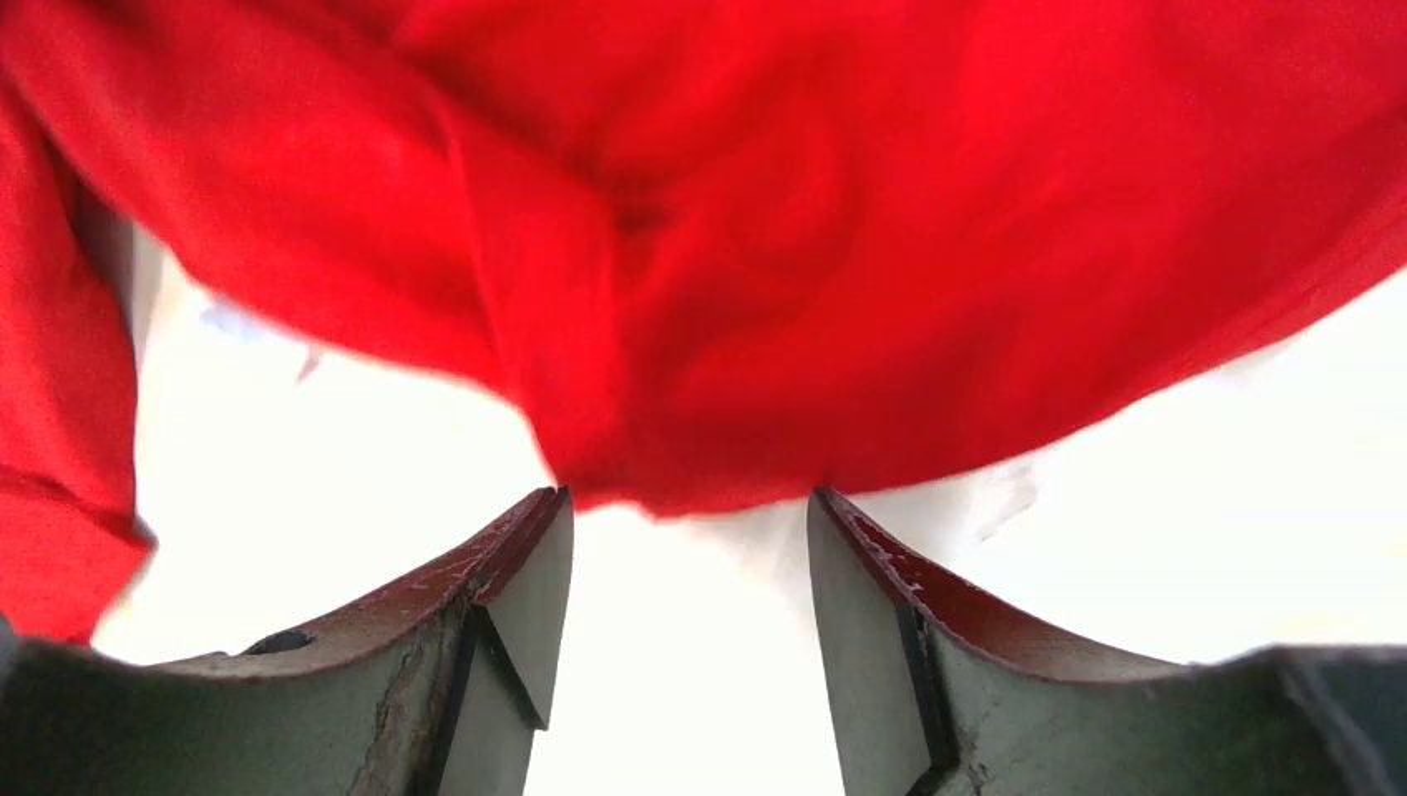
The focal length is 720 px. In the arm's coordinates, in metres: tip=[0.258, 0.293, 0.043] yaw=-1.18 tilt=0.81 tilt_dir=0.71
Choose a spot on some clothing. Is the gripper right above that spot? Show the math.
Clothing: at (830, 251)
Going straight down, the gripper lands at: (711, 482)
Gap right in the image: about 0.025 m
Gap up in the image: about 0.052 m
Image right, in the arm's axes = (cos(yaw), sin(yaw)) = (cos(-1.18), sin(-1.18)) = (0.381, -0.925)
Image up, in the arm's axes = (-sin(yaw), cos(yaw)) = (0.925, 0.381)
Move = gap right * image right + gap up * image up = 0.025 * (0.381, -0.925) + 0.052 * (0.925, 0.381) = (0.058, -0.003) m
Target = tip + move = (0.258, 0.293) + (0.058, -0.003) = (0.316, 0.290) m
Length of the move = sqrt(0.058^2 + (-0.003)^2) = 0.058 m
Lined up (within 0.02 m)? 0.058 >= 0.02, so no
